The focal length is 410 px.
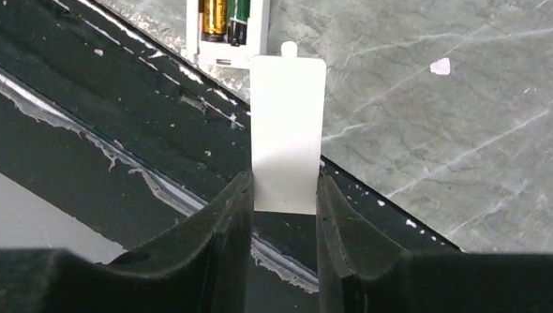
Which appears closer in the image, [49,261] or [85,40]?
[49,261]

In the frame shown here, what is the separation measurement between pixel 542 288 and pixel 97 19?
227 millimetres

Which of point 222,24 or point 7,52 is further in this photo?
point 7,52

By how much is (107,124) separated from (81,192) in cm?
4.5

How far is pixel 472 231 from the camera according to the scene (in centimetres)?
22.2

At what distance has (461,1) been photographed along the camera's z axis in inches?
7.16

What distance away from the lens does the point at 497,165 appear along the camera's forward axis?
0.678 feet

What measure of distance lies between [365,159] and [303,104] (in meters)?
0.096

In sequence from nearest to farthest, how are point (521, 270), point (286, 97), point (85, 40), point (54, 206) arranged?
point (521, 270) → point (286, 97) → point (85, 40) → point (54, 206)

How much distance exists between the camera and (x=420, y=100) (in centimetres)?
20.1

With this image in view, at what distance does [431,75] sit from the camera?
7.71 inches

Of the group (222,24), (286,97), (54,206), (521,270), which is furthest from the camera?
(54,206)

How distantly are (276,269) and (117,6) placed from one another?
0.167 meters

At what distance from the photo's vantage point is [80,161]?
236mm

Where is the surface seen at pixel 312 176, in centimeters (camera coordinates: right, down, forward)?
(1.3, 0.7, 14.5)

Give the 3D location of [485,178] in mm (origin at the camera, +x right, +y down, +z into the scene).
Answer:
(111, 12, 210)

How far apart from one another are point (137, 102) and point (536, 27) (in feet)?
0.673

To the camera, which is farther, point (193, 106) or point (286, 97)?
point (193, 106)

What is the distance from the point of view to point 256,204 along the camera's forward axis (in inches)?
5.97

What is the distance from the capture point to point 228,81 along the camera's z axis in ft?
0.696

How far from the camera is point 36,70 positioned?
225mm

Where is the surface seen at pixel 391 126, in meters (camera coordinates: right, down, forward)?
(0.060, -0.015, 0.208)

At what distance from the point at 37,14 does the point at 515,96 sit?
24.9 cm
